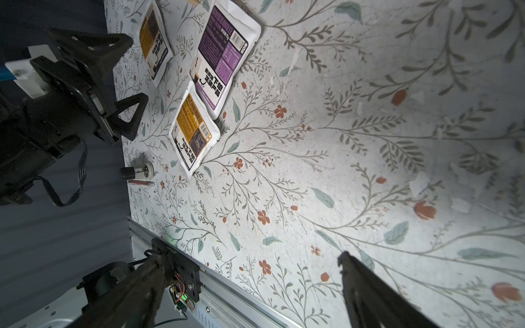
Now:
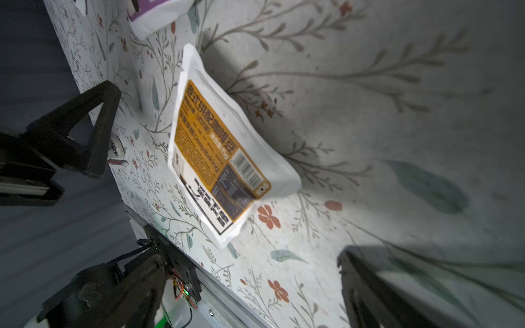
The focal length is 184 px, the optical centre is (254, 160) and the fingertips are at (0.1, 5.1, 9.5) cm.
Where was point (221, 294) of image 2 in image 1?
[221, 288]
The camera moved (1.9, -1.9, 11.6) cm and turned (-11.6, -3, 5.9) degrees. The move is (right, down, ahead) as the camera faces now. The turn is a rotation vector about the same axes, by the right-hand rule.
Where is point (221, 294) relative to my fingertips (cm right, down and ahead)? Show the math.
In image 1: (221, 288)
Lens distortion: small
Without the rotation = (221, 288) rotated by (11.6, 3, -5.9) degrees = (244, 240)
Disparity in y = 240 - 294 = -54 px
Pixels from centre = 240 - 160 = 80 px
Depth = (focal length * move down - pixels from centre * move ahead) / disparity = (184 * (-1.9) - 80 * 11.6) / (-54) = (-349.6 - 928) / (-54) = -1277.6 / (-54) = 23.7 cm
Right of the camera ≈ -4.2 cm
Down from the camera ≈ 16.1 cm
Offset = (right, down, depth) - fingertips = (-4.2, 16.1, 23.7) - (0.1, 5.1, 9.5) = (-4.3, 11.0, 14.2) cm
If I closed now, would that point be between the fingertips? no
